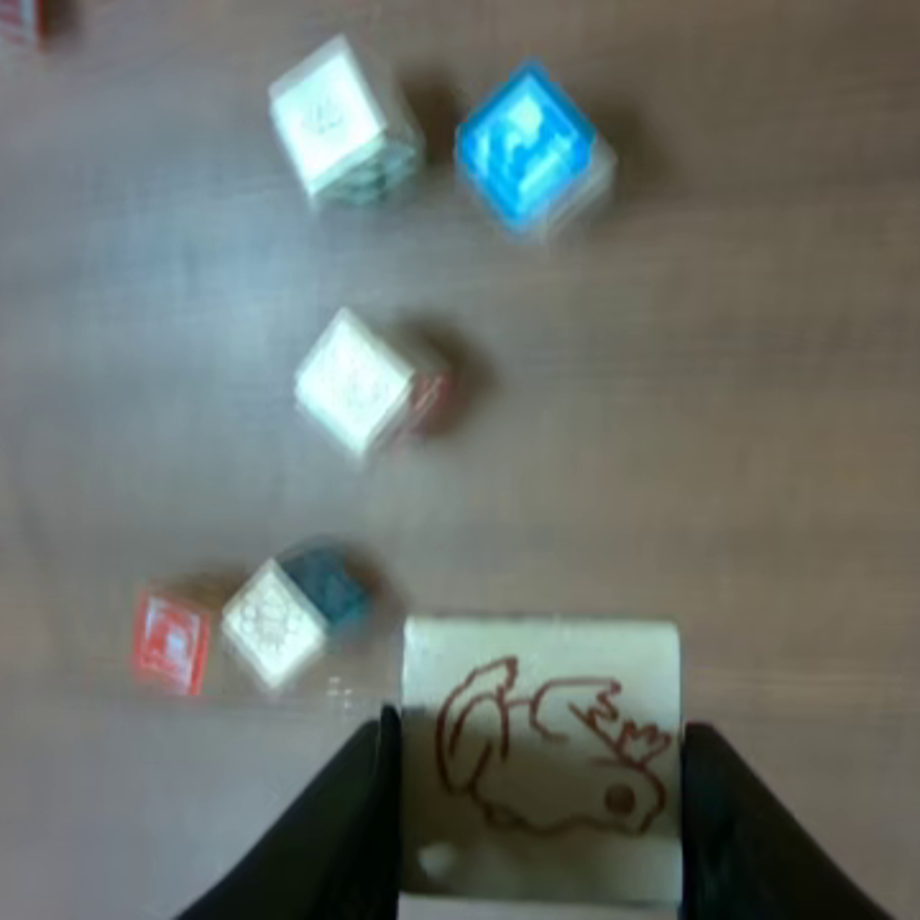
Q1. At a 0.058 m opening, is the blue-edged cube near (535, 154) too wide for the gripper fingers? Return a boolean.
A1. false

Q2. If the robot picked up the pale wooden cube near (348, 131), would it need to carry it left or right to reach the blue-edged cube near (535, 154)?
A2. right

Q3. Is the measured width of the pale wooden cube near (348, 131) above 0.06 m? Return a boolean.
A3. false

